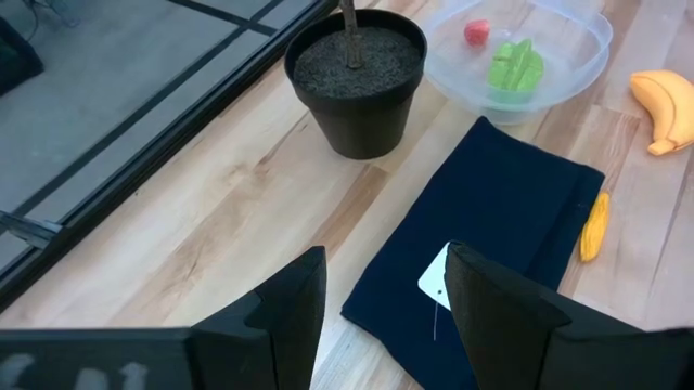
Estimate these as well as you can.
<question>How much farther forward along the tool axis is the red berry than the fingertips?</question>
<answer>I'd say 35.4cm.</answer>
<question>Q: in the gripper's frame, how should the end effector translate to align with the red berry?</question>
<answer>13.8cm right and 10.6cm up.</answer>
<question>The dark blue cloth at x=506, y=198 sits on which side of the fingers, left or right?</question>
<answer>Right, no doubt.</answer>
